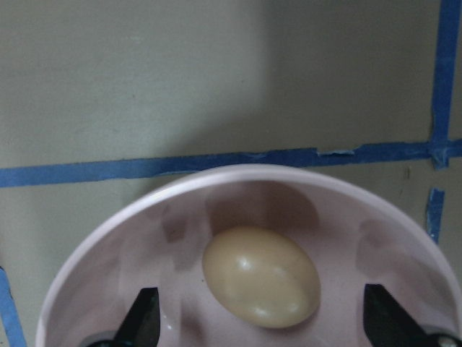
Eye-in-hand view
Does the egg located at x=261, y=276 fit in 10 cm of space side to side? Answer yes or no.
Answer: yes
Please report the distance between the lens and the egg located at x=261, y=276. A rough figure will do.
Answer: 15 cm
